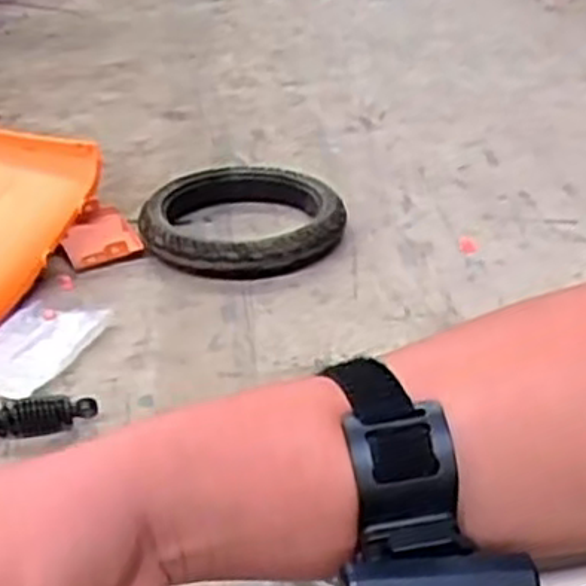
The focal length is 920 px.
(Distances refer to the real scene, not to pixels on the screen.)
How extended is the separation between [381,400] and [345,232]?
1.355m

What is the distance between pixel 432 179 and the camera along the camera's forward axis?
1948mm

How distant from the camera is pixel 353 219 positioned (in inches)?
67.64

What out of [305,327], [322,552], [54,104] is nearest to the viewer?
[322,552]

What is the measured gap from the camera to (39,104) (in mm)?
2317

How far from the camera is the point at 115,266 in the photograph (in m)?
1.579

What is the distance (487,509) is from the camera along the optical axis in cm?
31.9

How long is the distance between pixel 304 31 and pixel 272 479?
2686 millimetres

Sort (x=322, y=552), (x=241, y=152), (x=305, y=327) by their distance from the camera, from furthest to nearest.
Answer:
(x=241, y=152) → (x=305, y=327) → (x=322, y=552)

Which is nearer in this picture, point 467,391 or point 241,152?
point 467,391

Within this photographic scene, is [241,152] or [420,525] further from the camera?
[241,152]

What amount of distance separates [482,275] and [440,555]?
130.9cm

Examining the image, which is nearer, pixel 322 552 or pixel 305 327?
pixel 322 552

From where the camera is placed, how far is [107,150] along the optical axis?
6.532 feet

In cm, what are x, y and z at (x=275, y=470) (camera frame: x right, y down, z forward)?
(-0.6, 5.9, 30.3)

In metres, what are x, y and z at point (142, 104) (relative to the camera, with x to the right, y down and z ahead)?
(-0.363, -0.440, 2.329)

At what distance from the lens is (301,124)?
215.4 centimetres

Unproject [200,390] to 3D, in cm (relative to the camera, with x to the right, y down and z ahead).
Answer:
(-13.1, 13.8, 129.6)

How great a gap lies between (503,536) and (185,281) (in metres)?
1.233

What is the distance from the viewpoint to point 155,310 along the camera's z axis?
1.474 meters

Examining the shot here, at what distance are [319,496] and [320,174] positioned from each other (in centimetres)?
161.8

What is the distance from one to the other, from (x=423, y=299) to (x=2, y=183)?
699 mm

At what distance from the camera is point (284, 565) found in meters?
0.317
